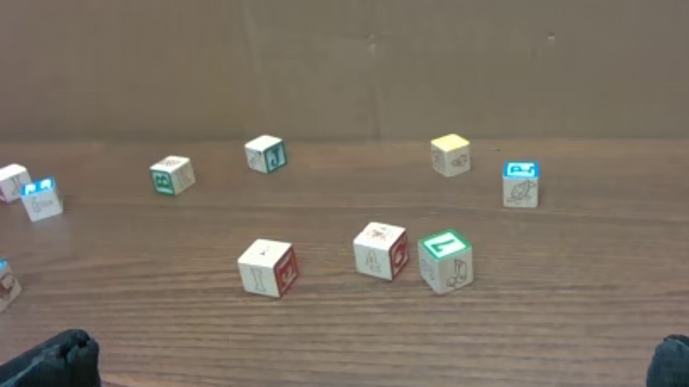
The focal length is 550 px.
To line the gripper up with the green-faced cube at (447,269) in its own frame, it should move 0.04 m right and 0.16 m down.
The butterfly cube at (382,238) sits 0.32 m from the gripper's fingertips.
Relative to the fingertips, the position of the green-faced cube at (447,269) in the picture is higher.
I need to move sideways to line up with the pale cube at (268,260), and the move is 0.09 m left.
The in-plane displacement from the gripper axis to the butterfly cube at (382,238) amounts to 0.01 m left and 0.15 m down.
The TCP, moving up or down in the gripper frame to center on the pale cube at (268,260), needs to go 0.16 m down.
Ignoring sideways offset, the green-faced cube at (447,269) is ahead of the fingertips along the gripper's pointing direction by 0.25 m.
